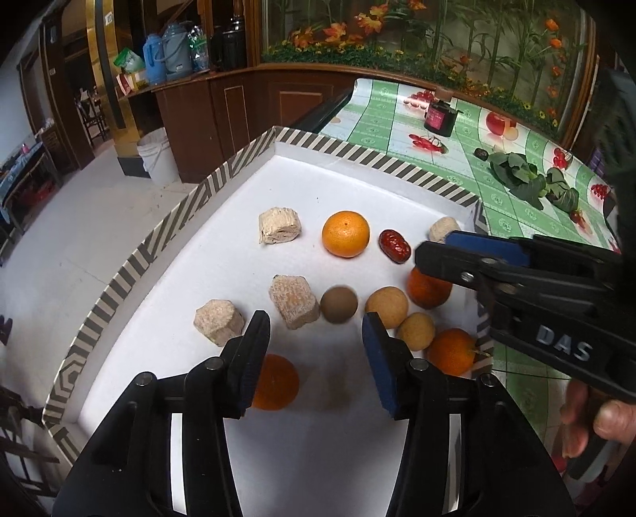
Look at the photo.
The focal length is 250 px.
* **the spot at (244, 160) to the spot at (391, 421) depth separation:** 4 in
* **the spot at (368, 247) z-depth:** 7 in
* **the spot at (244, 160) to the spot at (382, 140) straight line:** 9 in
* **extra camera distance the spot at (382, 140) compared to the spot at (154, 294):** 7 in
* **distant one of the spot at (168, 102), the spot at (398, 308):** the spot at (168, 102)
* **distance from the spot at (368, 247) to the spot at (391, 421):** 5 in
